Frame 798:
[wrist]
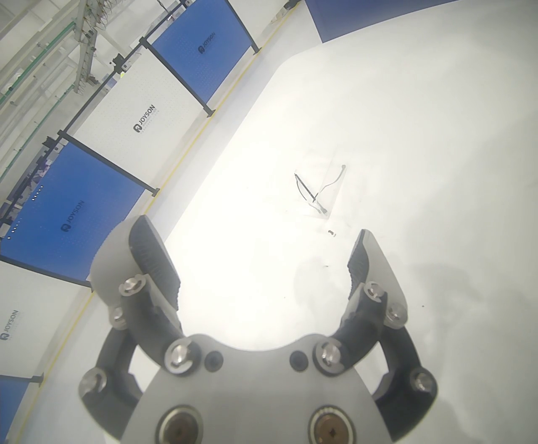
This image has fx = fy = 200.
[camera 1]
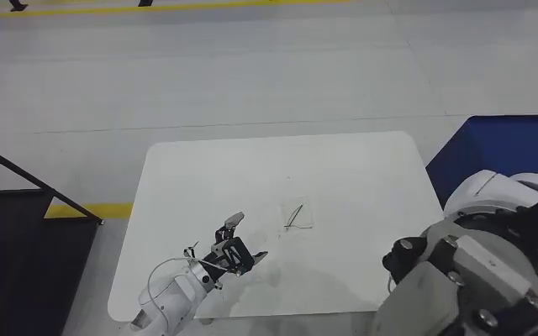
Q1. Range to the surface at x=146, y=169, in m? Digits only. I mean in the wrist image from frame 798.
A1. 2.72

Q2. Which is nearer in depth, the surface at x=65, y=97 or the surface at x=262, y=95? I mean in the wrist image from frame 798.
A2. surface at x=262, y=95

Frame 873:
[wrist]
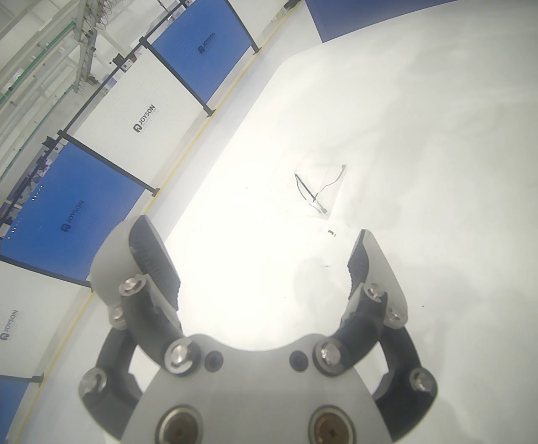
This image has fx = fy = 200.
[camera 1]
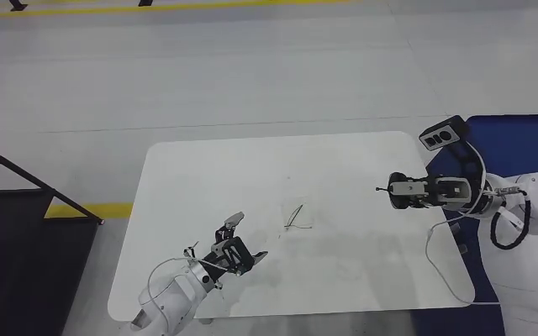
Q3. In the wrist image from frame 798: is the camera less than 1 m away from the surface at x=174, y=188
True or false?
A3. false

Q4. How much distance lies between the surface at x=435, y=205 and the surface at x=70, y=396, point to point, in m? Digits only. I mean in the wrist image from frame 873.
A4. 3.16

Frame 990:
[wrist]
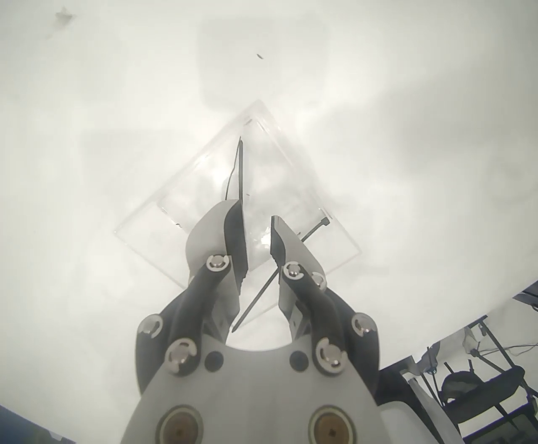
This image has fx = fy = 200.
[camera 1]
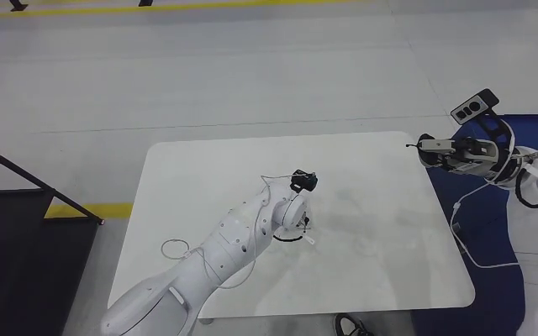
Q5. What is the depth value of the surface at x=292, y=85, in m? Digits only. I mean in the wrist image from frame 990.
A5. 0.11

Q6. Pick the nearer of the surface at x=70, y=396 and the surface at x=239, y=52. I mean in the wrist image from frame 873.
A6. surface at x=70, y=396

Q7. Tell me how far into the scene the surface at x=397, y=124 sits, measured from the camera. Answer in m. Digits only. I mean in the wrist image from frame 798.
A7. 0.27

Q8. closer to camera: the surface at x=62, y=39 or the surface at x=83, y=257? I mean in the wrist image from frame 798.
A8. surface at x=83, y=257

